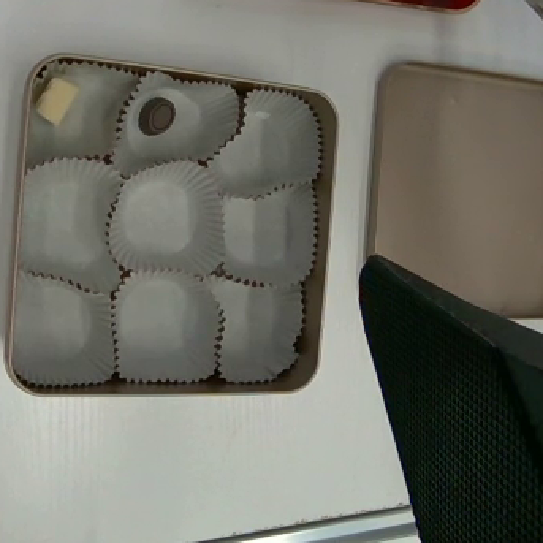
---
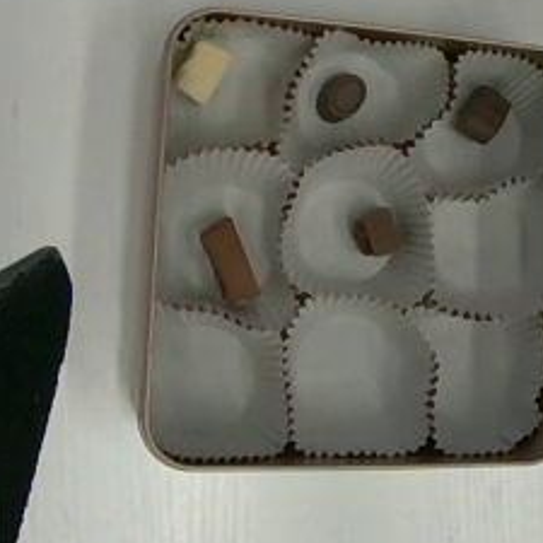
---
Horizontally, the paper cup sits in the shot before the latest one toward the left.
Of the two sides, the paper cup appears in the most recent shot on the right.
